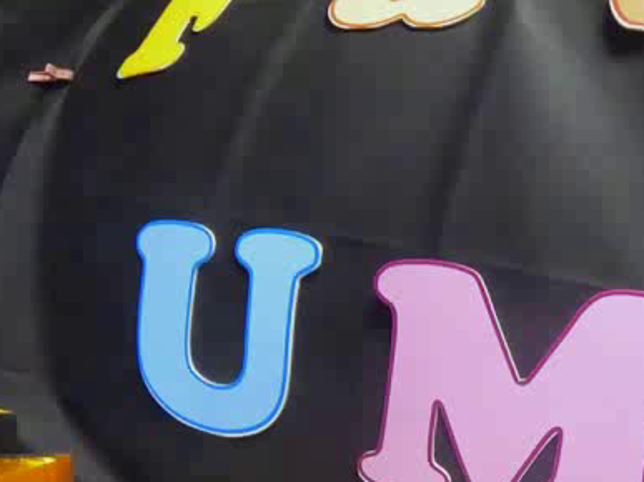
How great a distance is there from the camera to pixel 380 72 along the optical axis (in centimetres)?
64.7

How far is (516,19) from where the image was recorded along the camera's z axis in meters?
0.57

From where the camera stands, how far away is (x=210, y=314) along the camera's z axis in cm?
75.7

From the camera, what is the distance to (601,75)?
1.659 feet

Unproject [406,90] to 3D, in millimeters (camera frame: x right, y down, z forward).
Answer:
(86, -204, 624)

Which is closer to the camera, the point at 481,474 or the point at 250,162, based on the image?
the point at 481,474

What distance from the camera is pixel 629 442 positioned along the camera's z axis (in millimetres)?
427

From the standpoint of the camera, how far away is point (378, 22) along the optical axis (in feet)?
2.20

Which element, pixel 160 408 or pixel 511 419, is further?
pixel 160 408

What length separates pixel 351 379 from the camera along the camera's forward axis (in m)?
0.61

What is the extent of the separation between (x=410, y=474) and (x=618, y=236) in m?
0.39

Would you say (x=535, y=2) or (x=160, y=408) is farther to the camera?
(x=160, y=408)

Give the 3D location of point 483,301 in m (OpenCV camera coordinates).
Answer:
(0.168, 0.072, 0.532)

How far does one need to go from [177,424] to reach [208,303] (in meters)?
0.23

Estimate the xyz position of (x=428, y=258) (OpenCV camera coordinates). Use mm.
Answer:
(118, 22, 580)

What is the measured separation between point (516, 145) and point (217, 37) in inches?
23.02

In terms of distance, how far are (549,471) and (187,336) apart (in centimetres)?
54.9

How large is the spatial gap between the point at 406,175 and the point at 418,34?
21.4 centimetres

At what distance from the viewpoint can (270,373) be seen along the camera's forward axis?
26.92 inches

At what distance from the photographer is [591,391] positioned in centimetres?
45.6

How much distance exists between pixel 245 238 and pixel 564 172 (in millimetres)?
422
